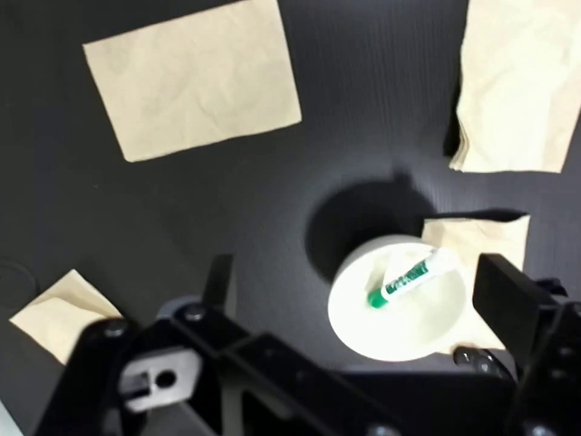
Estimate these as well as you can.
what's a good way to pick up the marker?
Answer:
grip it gently around the middle of its barrel and lift it straight up so it clears the rim.
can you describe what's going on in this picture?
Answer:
a camera on a gripper is looking down at a dark tabletop with several tan napkins or paper pieces spread around. a white bowl with a green and white marker in it sits partly over one of them. black gripper parts fill much of the bottom edge.
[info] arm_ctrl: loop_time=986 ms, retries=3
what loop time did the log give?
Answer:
986 ms
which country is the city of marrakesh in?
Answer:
morocco
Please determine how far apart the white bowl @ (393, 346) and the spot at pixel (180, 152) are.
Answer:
29.0 centimetres
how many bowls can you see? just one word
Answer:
one
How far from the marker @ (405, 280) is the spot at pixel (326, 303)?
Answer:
11.0 centimetres
